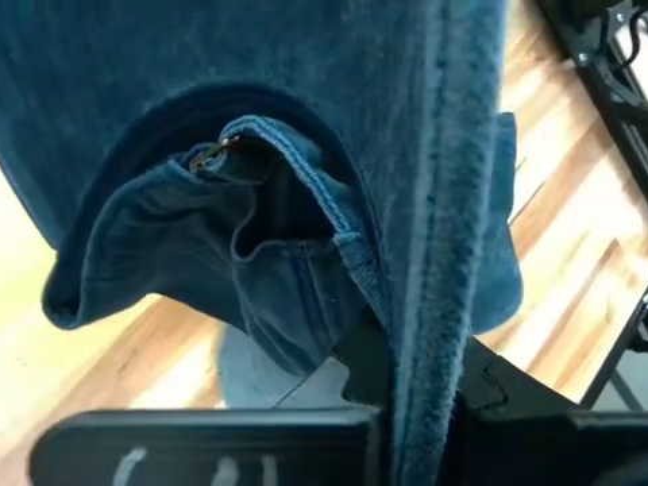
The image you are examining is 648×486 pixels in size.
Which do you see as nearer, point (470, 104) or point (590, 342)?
point (470, 104)

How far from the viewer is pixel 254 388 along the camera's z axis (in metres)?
0.32

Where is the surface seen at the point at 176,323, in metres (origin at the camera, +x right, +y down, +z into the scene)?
(-0.107, 0.059, 0.329)

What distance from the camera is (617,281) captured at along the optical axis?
0.54 m

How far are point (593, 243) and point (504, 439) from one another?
1.901 feet

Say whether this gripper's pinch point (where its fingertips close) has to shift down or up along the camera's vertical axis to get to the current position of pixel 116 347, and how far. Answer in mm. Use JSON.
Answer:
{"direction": "down", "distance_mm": 52}

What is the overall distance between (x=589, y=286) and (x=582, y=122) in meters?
0.21

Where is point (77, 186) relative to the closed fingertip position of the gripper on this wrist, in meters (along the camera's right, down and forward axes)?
(-0.100, -0.038, 0.041)

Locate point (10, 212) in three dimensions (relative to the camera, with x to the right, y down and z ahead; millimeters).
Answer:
(-197, -19, 294)

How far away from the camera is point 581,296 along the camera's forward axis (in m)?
0.51

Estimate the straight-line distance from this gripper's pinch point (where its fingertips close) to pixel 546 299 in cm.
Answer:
45.0

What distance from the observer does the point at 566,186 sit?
514mm

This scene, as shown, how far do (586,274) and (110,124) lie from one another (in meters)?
0.55

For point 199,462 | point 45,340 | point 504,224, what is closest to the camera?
point 199,462

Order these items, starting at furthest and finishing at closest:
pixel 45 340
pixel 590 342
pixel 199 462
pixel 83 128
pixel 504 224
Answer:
pixel 590 342 → pixel 504 224 → pixel 45 340 → pixel 83 128 → pixel 199 462

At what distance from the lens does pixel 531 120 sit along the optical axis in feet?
1.63

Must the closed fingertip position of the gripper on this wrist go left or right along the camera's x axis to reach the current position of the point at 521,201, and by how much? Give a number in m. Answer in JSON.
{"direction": "right", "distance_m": 0.206}

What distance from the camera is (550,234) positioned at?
49.7 centimetres

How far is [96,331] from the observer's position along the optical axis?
30.9cm

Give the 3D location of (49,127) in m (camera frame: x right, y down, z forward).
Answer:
(-0.083, -0.035, 0.140)

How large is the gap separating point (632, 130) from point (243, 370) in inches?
22.71

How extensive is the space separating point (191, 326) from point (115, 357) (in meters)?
0.05

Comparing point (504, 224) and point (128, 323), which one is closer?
point (128, 323)

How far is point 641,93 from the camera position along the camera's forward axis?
55.2 centimetres

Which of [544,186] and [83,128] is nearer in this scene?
[83,128]

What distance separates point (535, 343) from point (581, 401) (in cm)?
10.9

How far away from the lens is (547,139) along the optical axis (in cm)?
50.5
